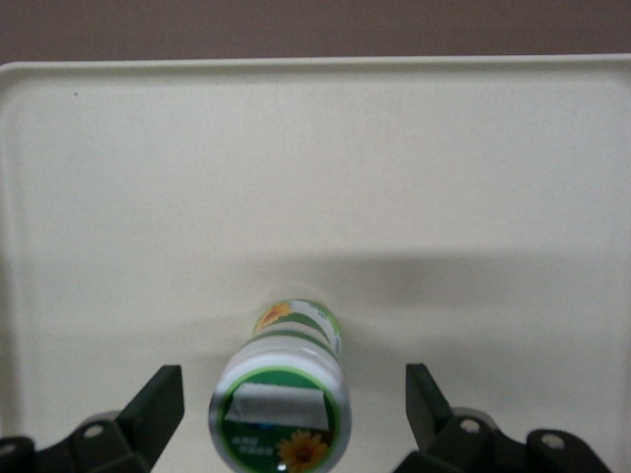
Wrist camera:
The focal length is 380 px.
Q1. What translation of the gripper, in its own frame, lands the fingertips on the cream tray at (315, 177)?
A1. 0.007m right; 0.078m up; 0.072m forward

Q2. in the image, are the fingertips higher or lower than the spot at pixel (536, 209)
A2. lower

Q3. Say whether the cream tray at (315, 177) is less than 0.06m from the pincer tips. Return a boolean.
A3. false

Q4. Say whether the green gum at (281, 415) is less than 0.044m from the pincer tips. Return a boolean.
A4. true

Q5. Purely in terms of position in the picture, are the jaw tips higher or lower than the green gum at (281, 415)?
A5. higher

